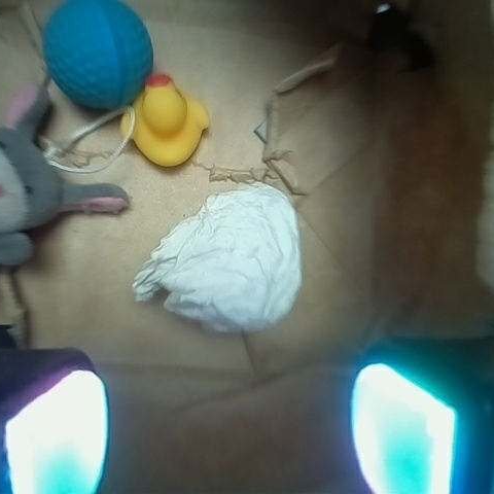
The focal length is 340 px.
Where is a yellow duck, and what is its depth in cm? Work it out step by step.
Pixel: (166, 125)
Edge pixels: (140, 150), (186, 96)
Span in pixels = √((186 - 140)² + (150 - 96)²) = 71 px
Real span ≈ 2.8 cm
Distance from the camera = focal length · real span / span in pixels = 340 · 2.8 / 71 = 13.4 cm
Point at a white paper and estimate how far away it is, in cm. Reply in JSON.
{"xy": [230, 256], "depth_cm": 11.2}
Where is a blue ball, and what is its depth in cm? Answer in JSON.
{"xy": [98, 51], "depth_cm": 11.0}
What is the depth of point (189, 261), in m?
0.113
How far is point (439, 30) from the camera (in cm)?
9.7
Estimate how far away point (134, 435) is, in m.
0.144
